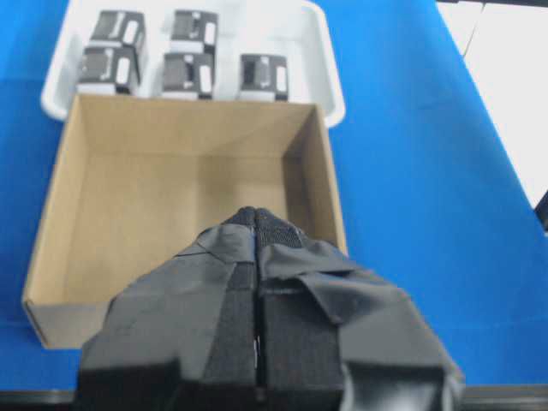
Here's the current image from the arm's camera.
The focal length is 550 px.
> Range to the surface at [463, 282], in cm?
47.2
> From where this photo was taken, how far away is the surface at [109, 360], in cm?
6.4
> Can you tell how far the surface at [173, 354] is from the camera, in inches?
2.5
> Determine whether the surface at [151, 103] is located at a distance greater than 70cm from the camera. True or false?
False.
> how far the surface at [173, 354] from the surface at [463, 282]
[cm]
45.0
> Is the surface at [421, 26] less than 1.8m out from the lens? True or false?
True.
